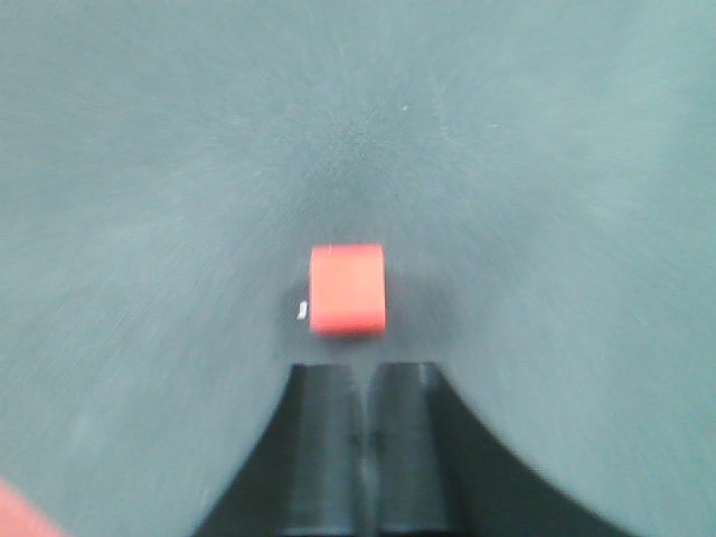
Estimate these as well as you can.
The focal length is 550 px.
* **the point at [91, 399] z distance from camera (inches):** 11.2
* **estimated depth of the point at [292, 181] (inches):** 12.6
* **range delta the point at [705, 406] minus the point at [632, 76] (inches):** -2.5
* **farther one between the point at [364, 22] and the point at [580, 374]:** point at [364, 22]
